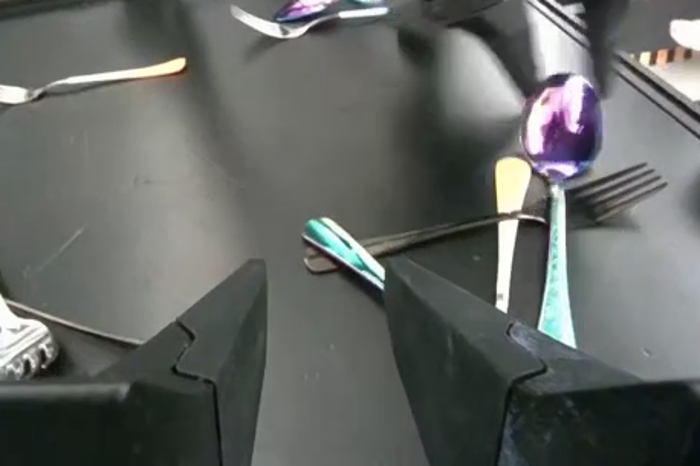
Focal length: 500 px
> Would cropping away the right half of the photo leave the iridescent spoon seen at (563, 121) in it?
no
> Would at least one of these be false in the camera view: 'the dark fork seen at (601, 197) is right of the gripper', 'the gripper is left of the dark fork seen at (601, 197)'?
no
> Once the picture is rotated 180 degrees, which would have the smaller top-origin y pixel value, the dark fork seen at (601, 197) or the iridescent spoon seen at (563, 121)?
the dark fork
> Calling sorted(objects, key=lambda o: o.y) on pixel coordinates with y pointing down, which is last, the dark fork seen at (601, 197) or the iridescent spoon seen at (563, 121)?
the dark fork
